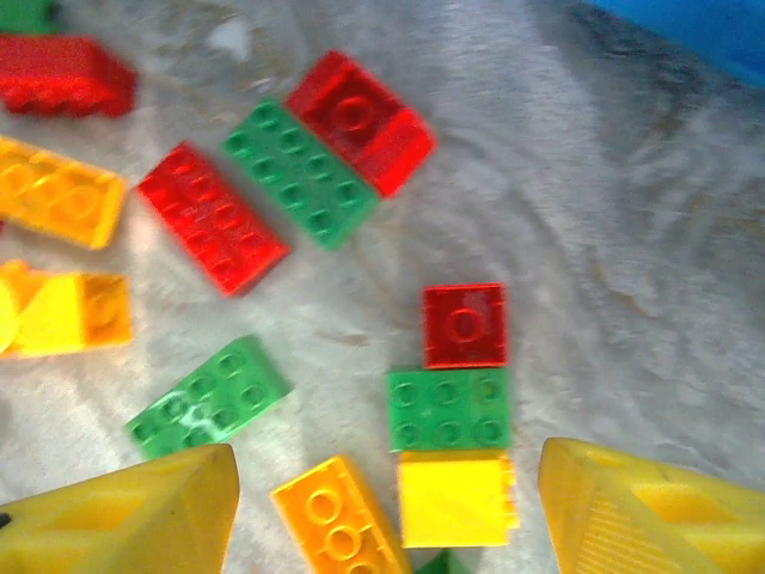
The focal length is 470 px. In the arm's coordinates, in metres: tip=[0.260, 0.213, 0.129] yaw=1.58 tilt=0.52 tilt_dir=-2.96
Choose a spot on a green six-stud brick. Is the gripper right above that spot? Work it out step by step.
Green six-stud brick: pixel (448, 409)
Where the gripper would land: (410, 392)
Gap right in the image: about 0.015 m
Gap up in the image: about -0.007 m
Image right, in the arm's axes = (cos(yaw), sin(yaw)) = (cos(1.58), sin(1.58)) = (-0.009, 1.000)
Image up, in the arm's axes = (-sin(yaw), cos(yaw)) = (-1.000, -0.009)
Move = gap right * image right + gap up * image up = 0.015 * (-0.009, 1.000) + (-0.007) * (-1.000, -0.009) = (0.007, 0.015) m
Goal = tip + move = (0.260, 0.213) + (0.007, 0.015) = (0.267, 0.228) m
Length of the move = sqrt(0.007^2 + 0.015^2) = 0.017 m
Lined up (within 0.02 m)? 0.017 < 0.02, so yes
